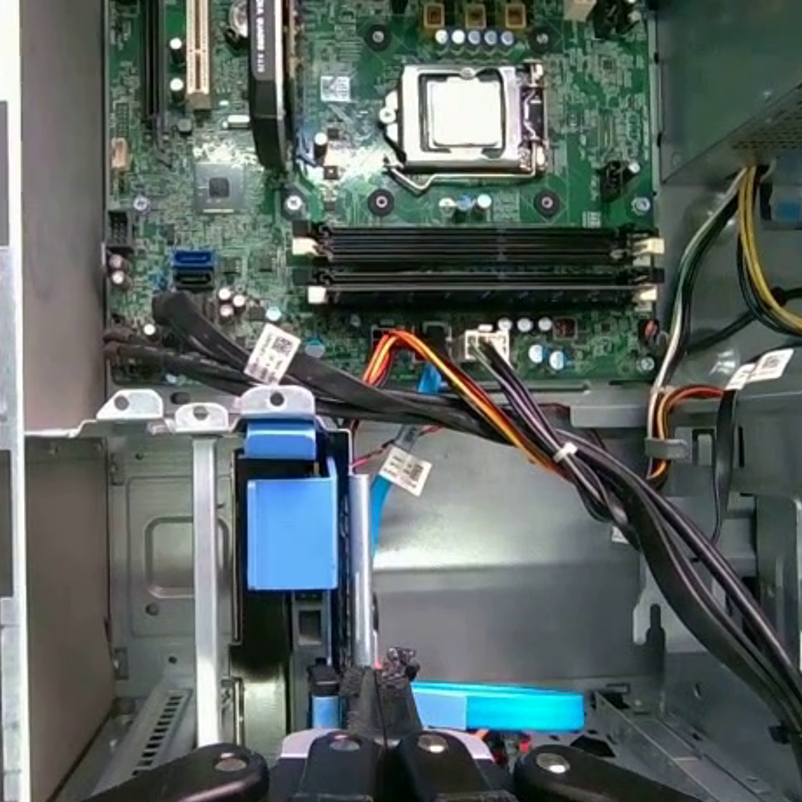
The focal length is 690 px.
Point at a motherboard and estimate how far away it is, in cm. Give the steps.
Location: (342, 169)
Edges: (108, 191), (652, 191)
Apparent size = 652 − 108 = 544 px
Real size ≈ 24.4 cm
Distance = focal length × real size ÷ apparent size = 690 × 24.4 ÷ 544 = 30.9 cm
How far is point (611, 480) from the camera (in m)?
0.25
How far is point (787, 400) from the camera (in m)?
0.22
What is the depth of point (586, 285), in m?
0.30
